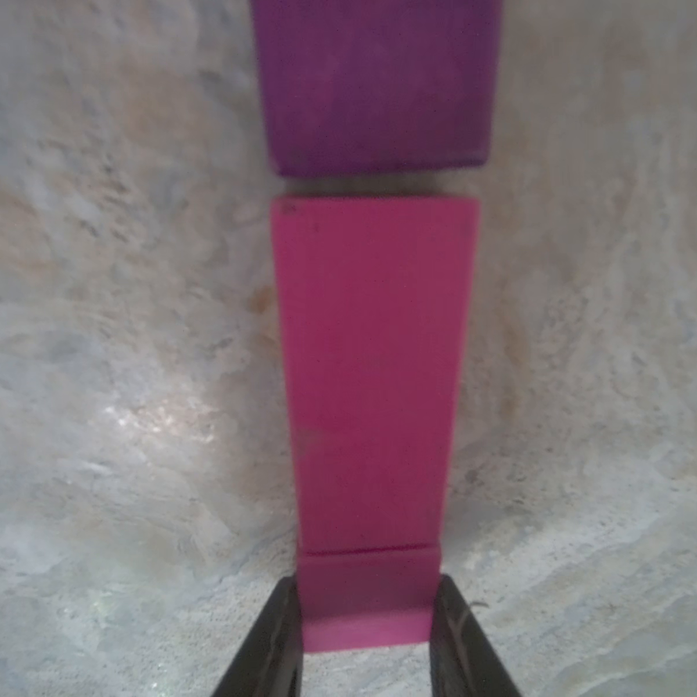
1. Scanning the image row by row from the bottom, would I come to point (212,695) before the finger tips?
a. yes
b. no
a
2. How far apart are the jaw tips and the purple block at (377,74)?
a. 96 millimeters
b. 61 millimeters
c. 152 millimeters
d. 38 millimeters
a
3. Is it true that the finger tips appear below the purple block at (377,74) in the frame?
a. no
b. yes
b
